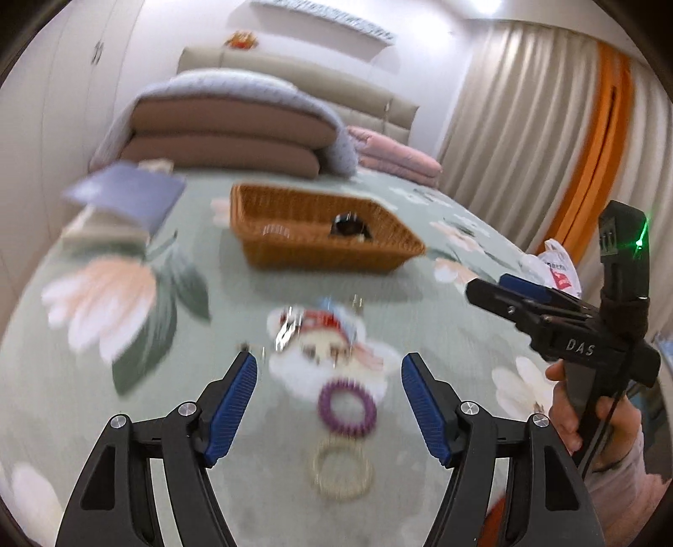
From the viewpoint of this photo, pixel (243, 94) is 544 mm away.
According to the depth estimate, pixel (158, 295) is 239 mm from the camera.
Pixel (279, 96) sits 594 mm from the camera.
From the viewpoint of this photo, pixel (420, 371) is 97 mm away.
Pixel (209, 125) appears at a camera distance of 551 mm.
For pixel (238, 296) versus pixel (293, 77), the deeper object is pixel (293, 77).
